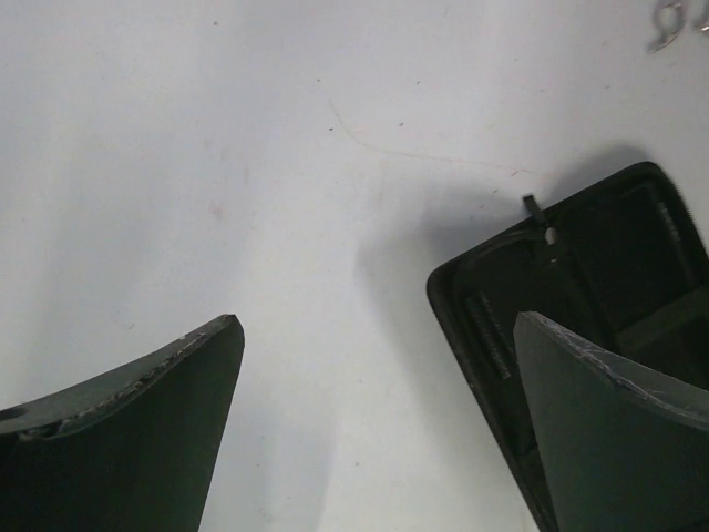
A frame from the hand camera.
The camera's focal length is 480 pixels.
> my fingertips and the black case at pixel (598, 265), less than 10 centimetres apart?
No
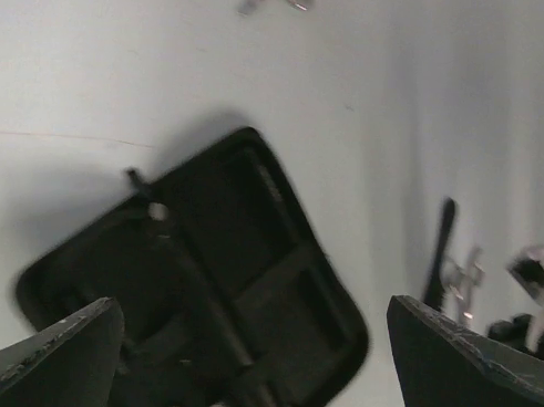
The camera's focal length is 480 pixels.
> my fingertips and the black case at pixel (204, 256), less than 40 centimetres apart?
Yes
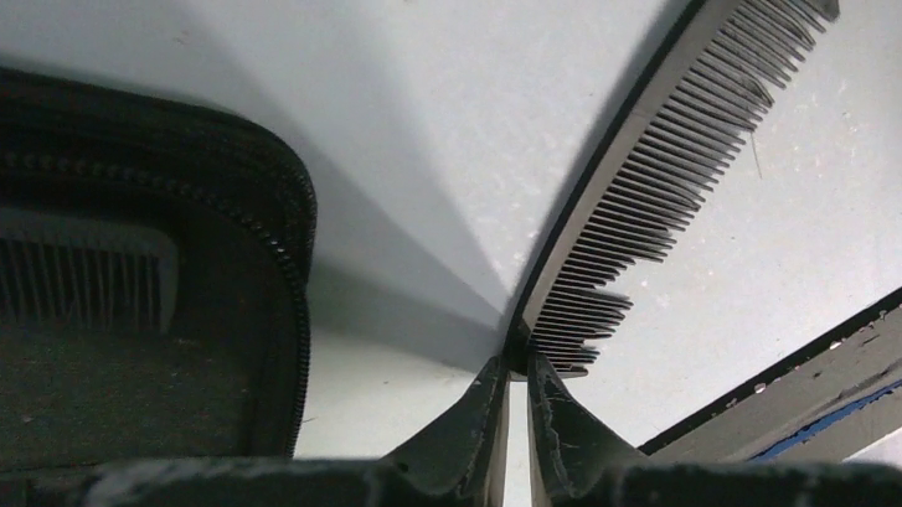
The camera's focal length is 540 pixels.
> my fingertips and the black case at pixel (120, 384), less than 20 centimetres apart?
Yes
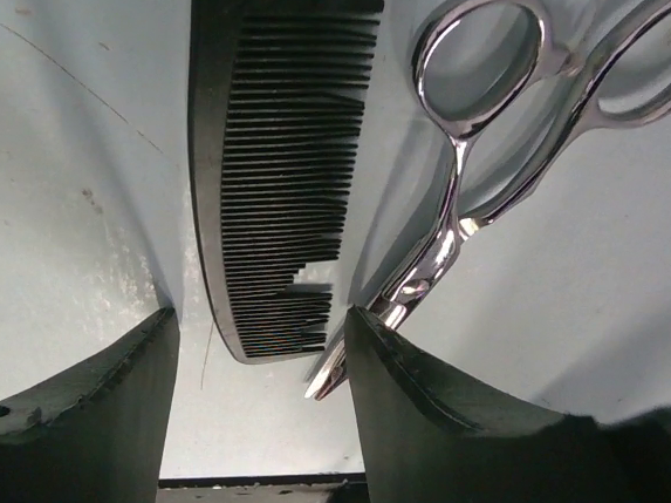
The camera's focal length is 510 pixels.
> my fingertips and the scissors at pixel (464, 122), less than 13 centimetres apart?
Yes
